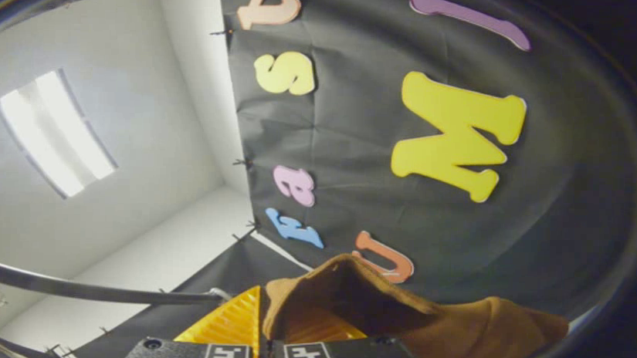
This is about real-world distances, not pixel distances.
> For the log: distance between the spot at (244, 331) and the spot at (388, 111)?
Close to 54.9 centimetres.
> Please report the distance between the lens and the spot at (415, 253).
I'd estimate 70.7 centimetres.
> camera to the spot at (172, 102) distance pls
That's 131.0 centimetres.
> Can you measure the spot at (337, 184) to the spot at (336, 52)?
Estimated: 48.0 centimetres.
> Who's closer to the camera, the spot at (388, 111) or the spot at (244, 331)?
That's the spot at (244, 331).
